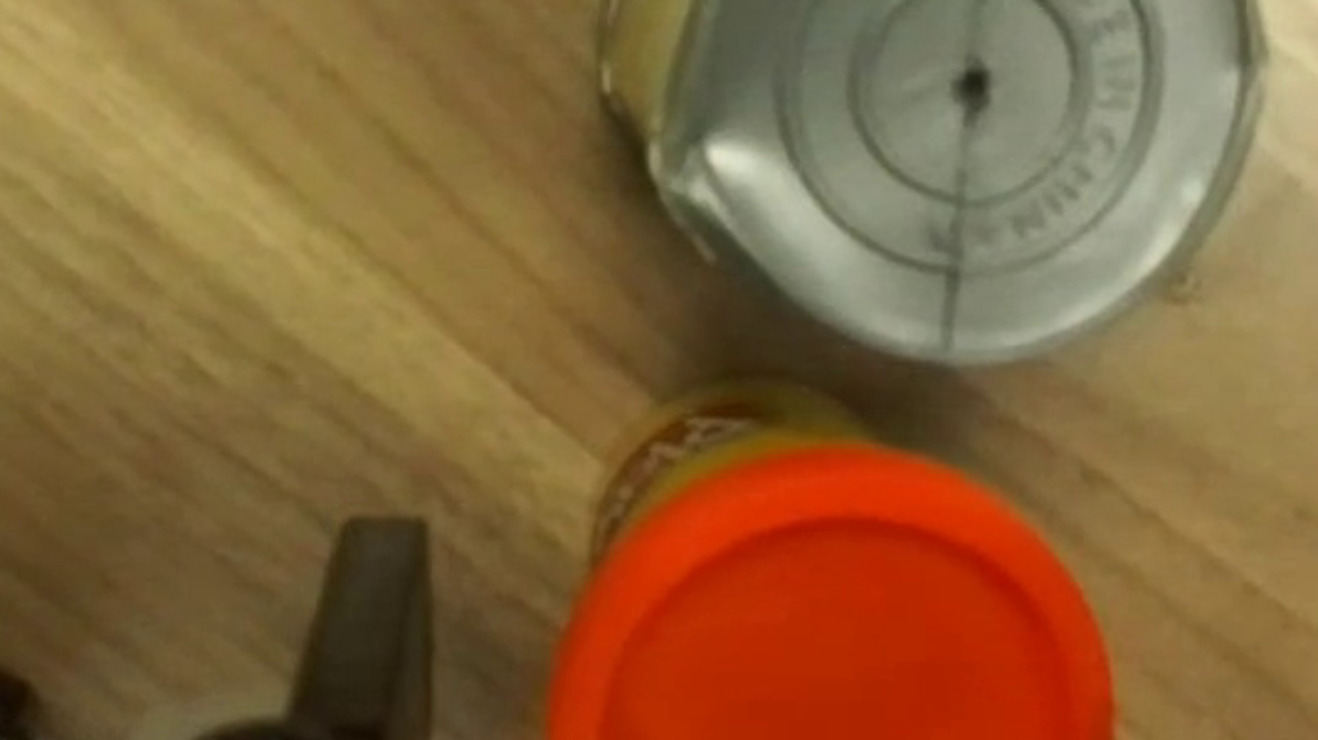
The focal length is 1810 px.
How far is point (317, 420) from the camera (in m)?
0.209
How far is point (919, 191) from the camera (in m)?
0.141
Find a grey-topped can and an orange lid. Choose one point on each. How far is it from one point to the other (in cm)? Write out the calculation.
Grey-topped can: pixel (926, 20), depth ≈ 13.8 cm
Orange lid: pixel (828, 699), depth ≈ 16.2 cm
Difference in the image plane ≈ 5.7 cm
Depth difference = 16.2 - 13.8 = 2.4 cm
Straight-line distance = √(difference in the image plane² + depth difference²) = √(5.7² + 2.4²) = 6.2 cm
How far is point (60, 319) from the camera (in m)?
0.204
